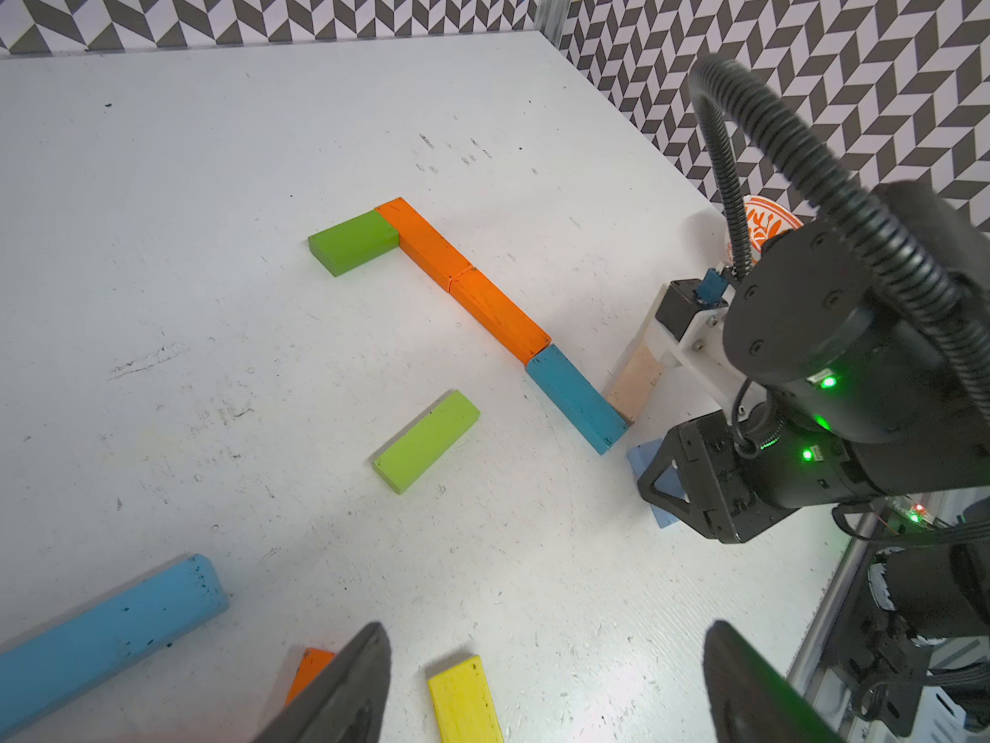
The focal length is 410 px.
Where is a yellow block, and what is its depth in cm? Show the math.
Location: (462, 698)
Edges: (435, 714), (491, 698)
Size in the image = √((491 - 435)² + (714 - 698)²) = 58 px
Real size ≈ 2.9 cm
Distance from the camera = focal length × real size / size in the image = 410 × 2.9 / 58 = 20.5 cm
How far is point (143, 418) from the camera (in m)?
0.238
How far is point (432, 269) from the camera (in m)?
0.343
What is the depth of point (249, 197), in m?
0.331
